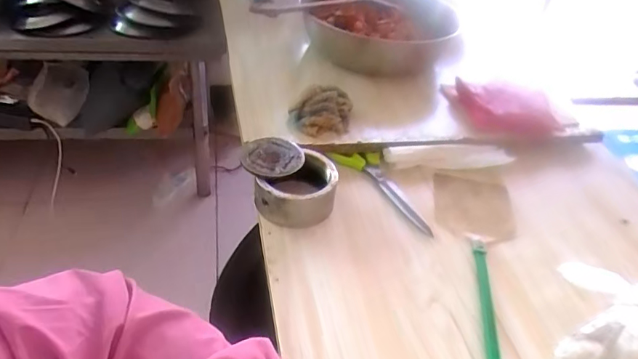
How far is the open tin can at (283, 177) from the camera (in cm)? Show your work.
Edges: (242, 166), (336, 166)
True size: about 12.4 cm
Size in the image = 336 - 242 = 94 px
Focal length: about 480 px
Depth = focal length * true size / size in the image = 480 * 12.4 / 94 = 63.3 cm
